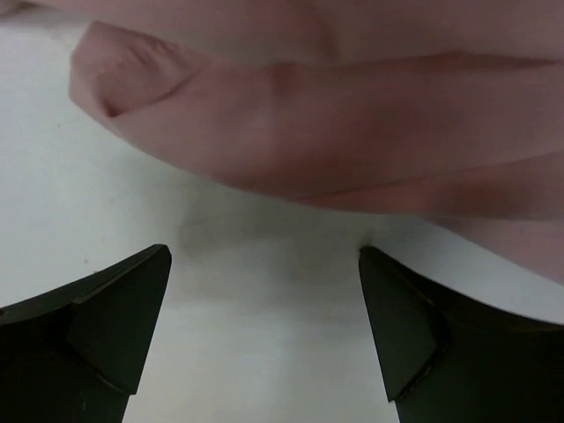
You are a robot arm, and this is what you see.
Q: Looking at the gripper, is the pink fabric at 341,105 off to its left or its right?
A: Right.
Q: What is the depth value of the pink fabric at 341,105, in millimeters?
A: 117 millimetres.
